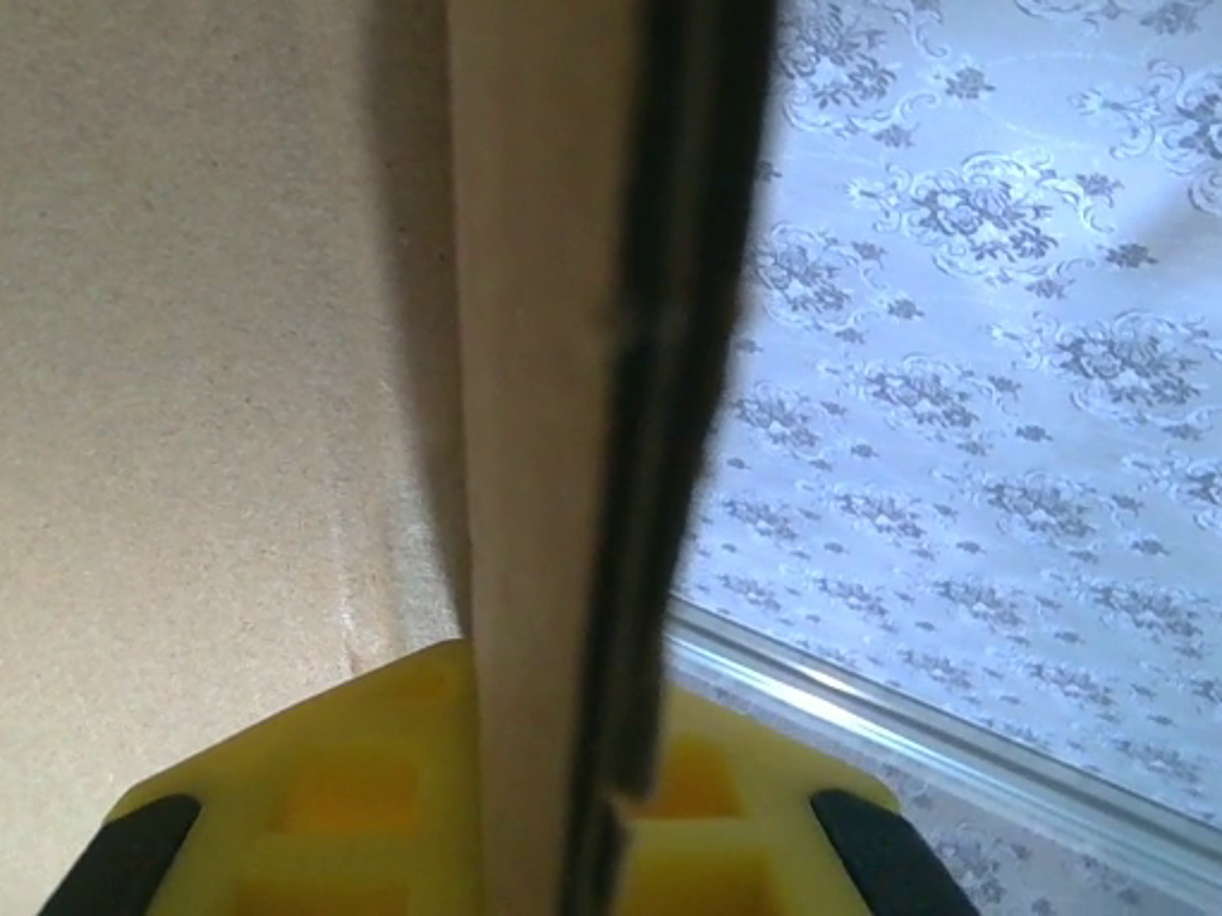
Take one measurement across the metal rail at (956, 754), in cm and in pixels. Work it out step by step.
True span ≈ 5.1 cm
Endpoints: (942, 788), (970, 724)
Span in the image = √((970 − 942)² + (788 − 724)²) = 70 px
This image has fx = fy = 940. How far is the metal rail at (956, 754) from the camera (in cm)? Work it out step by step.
Depth = focal length × true span / span in the image = 940 × 5.1 / 70 = 68.5 cm
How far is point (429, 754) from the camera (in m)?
0.070
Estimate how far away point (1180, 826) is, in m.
0.612
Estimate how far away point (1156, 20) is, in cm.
25.9
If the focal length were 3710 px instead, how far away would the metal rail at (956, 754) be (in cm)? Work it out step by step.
Depth = focal length × true span / span in the image = 3710 × 5.1 / 70 = 270.3 cm
